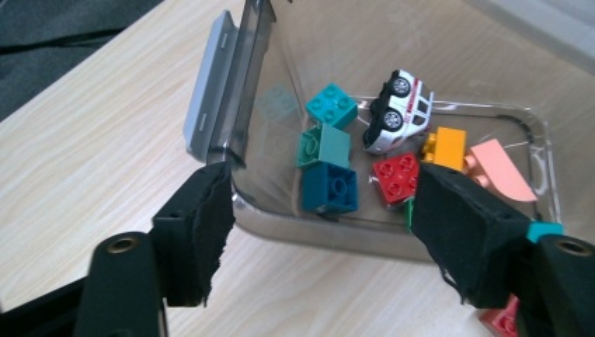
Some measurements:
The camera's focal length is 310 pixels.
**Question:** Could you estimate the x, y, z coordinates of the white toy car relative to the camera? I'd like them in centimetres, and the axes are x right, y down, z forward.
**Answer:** (7.5, -4.3, 21.9)

